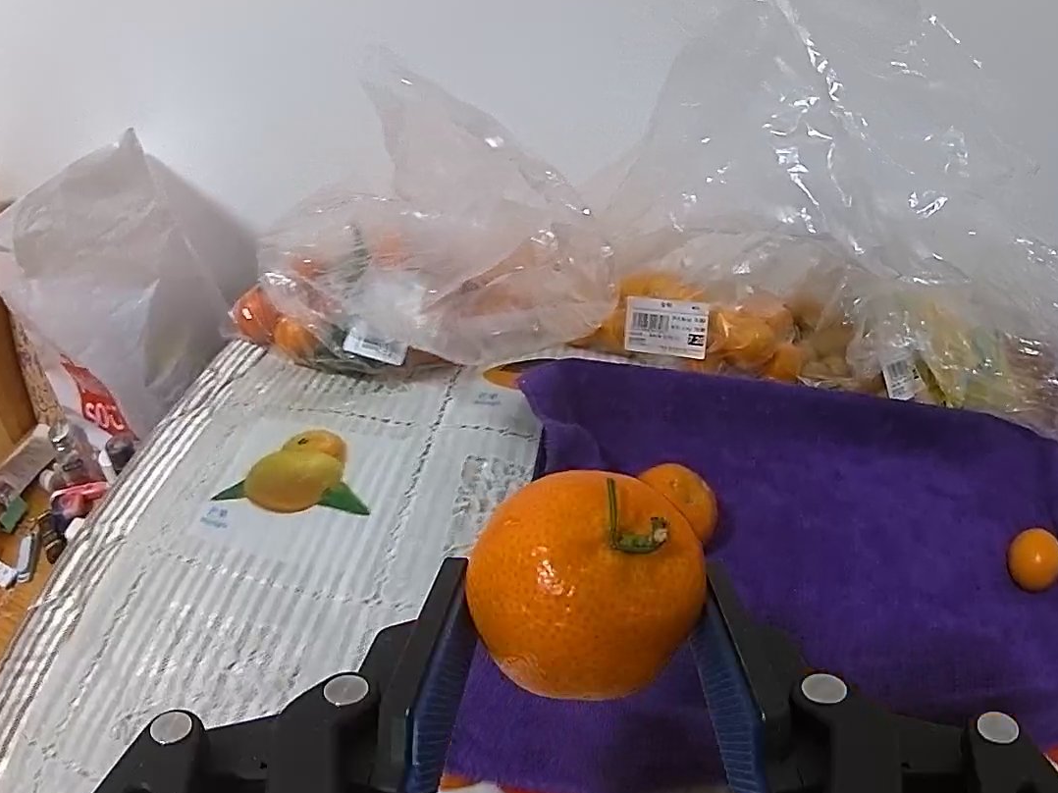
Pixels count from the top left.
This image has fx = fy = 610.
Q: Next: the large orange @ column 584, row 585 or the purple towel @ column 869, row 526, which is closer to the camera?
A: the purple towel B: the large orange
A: B
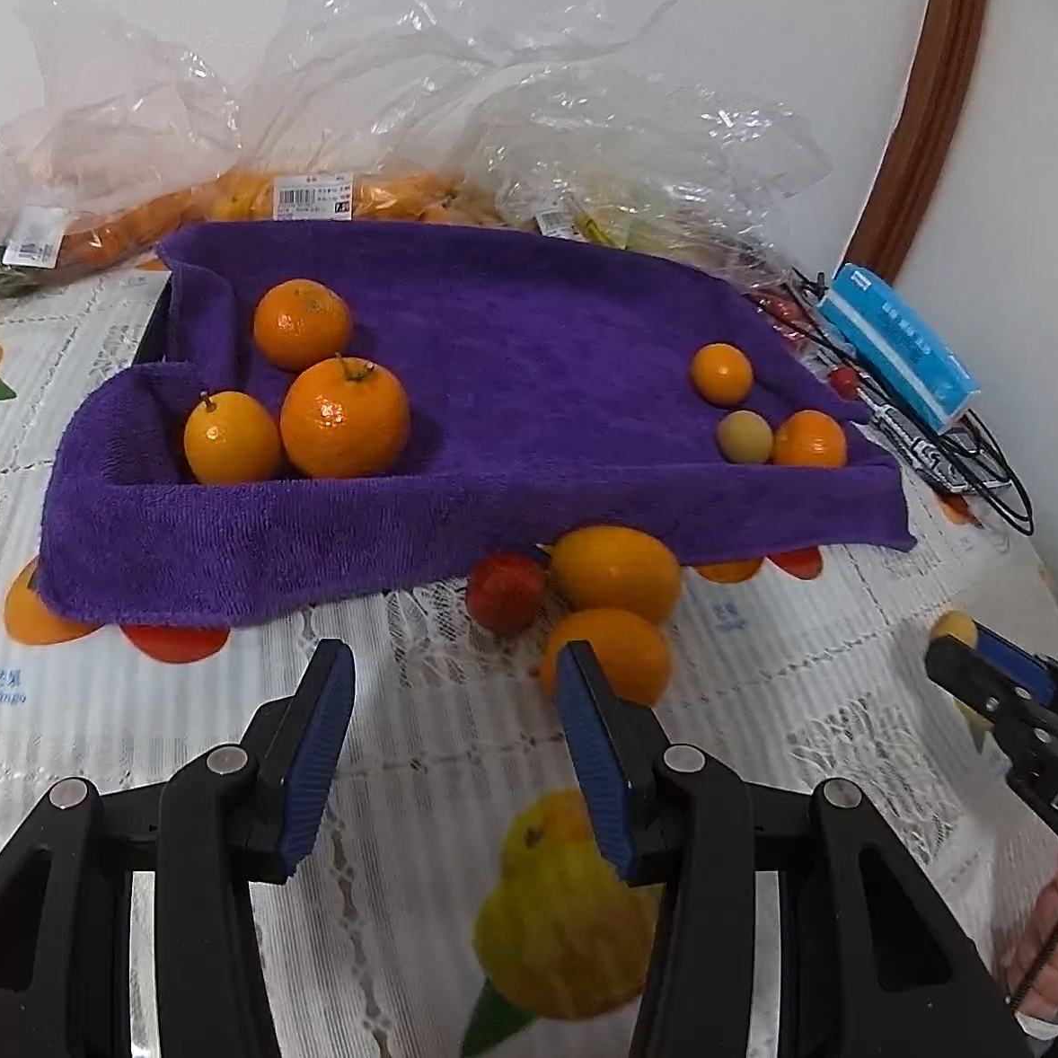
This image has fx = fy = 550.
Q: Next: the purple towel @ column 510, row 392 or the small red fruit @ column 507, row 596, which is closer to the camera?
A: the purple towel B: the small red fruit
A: B
